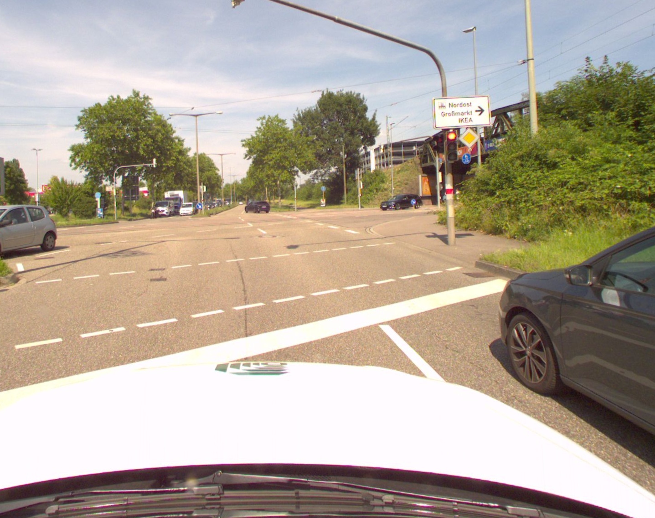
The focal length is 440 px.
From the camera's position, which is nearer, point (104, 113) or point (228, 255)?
point (228, 255)

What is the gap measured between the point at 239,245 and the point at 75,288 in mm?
6957

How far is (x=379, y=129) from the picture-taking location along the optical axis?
67310 mm

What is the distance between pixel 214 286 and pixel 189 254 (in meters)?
4.47

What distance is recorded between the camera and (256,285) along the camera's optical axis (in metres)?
7.55

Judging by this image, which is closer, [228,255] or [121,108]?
[228,255]

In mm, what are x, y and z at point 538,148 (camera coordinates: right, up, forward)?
(7597, 4142, 17756)

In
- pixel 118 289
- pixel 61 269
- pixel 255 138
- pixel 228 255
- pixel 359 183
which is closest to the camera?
pixel 118 289

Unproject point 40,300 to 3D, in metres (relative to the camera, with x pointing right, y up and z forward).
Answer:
(-4.39, -0.67, 6.23)

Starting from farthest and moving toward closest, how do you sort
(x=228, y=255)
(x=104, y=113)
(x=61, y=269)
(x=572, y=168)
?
1. (x=104, y=113)
2. (x=572, y=168)
3. (x=228, y=255)
4. (x=61, y=269)

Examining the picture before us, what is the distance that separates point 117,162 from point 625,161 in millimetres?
43266

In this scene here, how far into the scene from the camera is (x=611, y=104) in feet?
64.8

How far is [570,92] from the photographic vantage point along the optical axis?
23.8 meters

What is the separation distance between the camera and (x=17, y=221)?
1112cm

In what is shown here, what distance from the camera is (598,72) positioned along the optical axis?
70.2ft

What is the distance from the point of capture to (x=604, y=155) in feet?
47.2

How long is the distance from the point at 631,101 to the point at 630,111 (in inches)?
123

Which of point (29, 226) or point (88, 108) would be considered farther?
point (88, 108)

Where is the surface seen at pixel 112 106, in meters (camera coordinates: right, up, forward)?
(-21.67, 14.95, 40.01)

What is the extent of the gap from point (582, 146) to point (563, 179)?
3.11 meters

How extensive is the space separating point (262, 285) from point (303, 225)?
53.8 ft

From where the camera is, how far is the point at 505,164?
17.0m

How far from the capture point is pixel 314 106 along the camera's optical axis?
7066 cm
